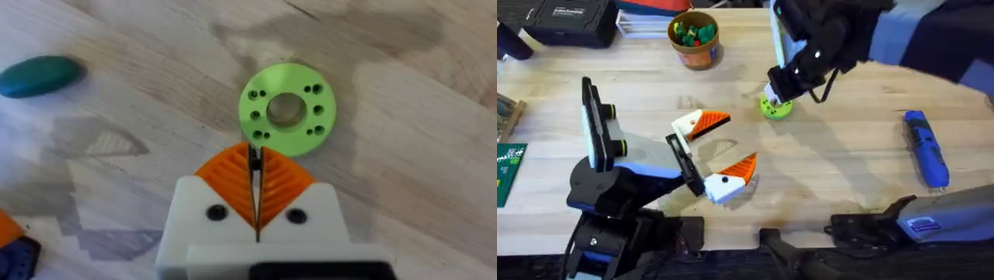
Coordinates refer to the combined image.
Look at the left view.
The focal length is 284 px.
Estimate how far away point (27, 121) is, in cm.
30.8
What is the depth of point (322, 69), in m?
0.268
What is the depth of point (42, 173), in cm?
32.5
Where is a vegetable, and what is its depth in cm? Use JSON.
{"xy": [41, 76], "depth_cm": 26.5}
